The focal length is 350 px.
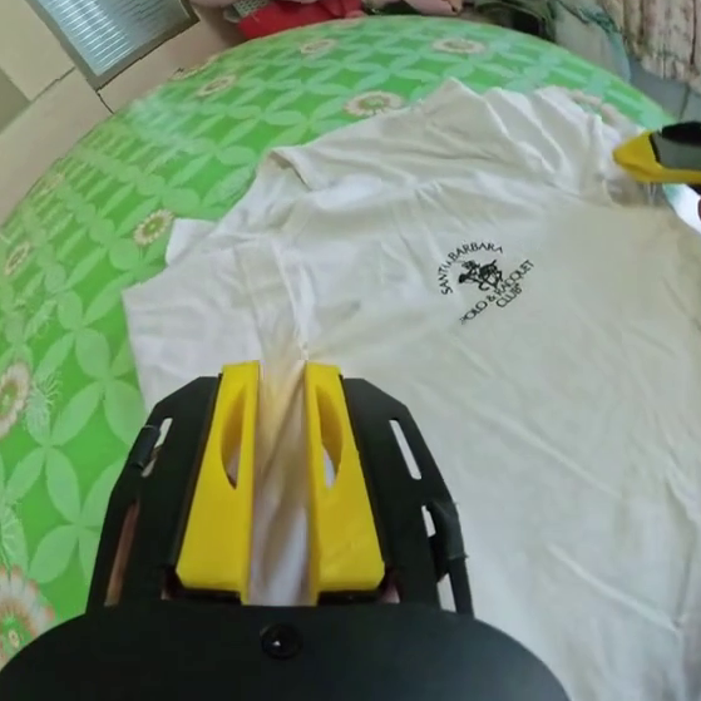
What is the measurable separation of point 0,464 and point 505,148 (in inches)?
22.16

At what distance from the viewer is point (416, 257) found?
9.78 inches

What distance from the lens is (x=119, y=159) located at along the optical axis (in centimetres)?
42.8

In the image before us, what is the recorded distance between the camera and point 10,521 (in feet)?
0.599

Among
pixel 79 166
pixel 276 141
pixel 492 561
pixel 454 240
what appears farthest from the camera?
pixel 79 166

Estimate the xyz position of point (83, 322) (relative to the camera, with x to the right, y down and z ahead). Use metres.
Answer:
(-0.250, -0.030, 0.269)

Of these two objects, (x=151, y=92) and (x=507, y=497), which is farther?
(x=151, y=92)

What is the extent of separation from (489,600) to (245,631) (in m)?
0.151

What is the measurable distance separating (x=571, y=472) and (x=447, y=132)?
11.62 inches

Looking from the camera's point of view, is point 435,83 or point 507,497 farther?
point 435,83

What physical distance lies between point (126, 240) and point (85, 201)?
187 millimetres

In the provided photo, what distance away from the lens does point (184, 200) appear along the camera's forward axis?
0.325 m

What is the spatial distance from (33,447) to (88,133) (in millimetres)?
762

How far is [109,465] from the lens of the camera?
0.201 metres

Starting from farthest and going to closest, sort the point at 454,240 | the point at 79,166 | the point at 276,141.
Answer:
the point at 79,166 > the point at 276,141 > the point at 454,240

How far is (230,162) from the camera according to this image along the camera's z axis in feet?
1.126

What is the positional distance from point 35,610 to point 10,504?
10.0 cm

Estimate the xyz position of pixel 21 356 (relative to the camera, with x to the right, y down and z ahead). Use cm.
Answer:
(-34.8, 0.2, 26.8)

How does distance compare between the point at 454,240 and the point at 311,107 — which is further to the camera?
the point at 311,107

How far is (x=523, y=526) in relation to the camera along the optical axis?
0.156 m

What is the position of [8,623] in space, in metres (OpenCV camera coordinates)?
(-0.269, 0.233, 0.138)

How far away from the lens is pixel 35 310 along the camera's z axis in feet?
0.976

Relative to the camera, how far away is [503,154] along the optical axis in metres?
0.286
